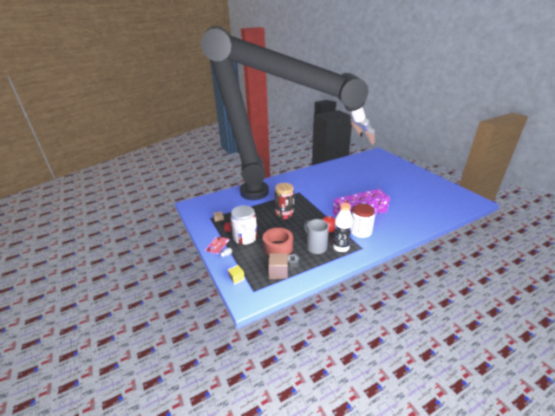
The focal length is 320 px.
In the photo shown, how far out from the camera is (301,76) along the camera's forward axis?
112.2 centimetres

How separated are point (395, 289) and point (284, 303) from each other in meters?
1.415

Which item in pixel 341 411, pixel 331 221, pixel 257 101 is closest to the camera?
pixel 331 221

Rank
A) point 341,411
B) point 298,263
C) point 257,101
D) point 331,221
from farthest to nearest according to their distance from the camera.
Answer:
point 257,101, point 341,411, point 331,221, point 298,263

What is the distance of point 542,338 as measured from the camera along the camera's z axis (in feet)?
5.911

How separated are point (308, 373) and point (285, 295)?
0.930 metres

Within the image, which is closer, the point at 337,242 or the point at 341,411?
the point at 337,242

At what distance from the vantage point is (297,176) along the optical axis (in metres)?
1.583

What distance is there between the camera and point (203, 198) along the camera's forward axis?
56.49 inches

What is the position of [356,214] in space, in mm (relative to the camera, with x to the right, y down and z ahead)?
(278, 23, 1137)

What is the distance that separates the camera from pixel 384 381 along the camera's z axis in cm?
162.3

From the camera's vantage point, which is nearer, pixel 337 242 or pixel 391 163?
pixel 337 242

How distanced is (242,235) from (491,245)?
7.205 feet

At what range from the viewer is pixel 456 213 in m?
1.290

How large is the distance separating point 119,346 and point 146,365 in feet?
0.743

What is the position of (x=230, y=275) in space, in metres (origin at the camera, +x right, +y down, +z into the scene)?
(-0.146, 0.208, 1.004)

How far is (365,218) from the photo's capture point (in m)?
1.128

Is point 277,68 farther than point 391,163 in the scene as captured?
No

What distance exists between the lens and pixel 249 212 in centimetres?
112.1

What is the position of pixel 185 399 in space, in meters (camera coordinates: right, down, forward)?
(-0.447, 0.929, 1.572)

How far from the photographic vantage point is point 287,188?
123.2 cm

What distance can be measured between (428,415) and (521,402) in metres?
0.456

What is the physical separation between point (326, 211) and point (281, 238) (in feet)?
0.852
